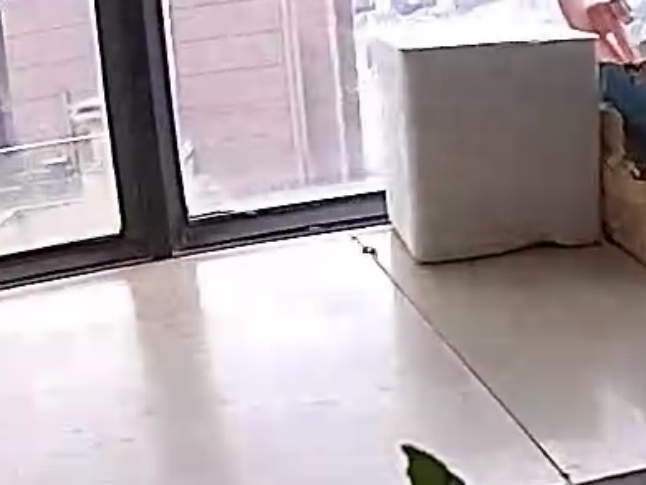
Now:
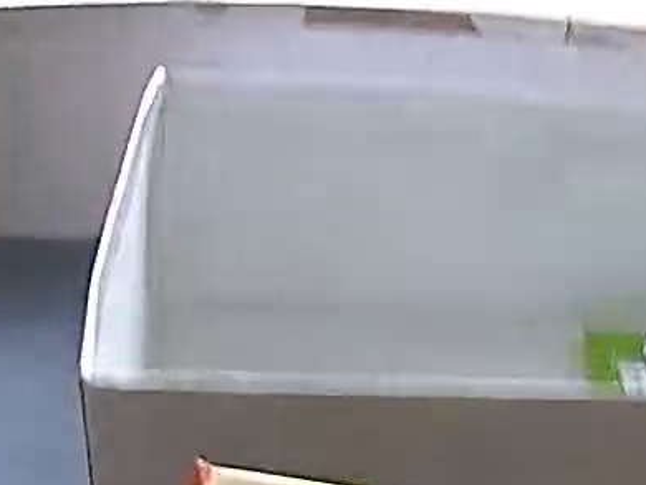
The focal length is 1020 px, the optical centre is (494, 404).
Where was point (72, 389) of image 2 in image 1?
out of view
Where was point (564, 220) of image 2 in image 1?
out of view
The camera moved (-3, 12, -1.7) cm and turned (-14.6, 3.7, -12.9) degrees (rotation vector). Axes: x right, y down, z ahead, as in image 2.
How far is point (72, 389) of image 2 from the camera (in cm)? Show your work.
In image 1: out of view, so can't triangulate
Estimated depth ≈ 41.6 cm
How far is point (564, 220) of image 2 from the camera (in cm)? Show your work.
In image 1: out of view, so can't triangulate
Estimated depth ≈ 47.6 cm
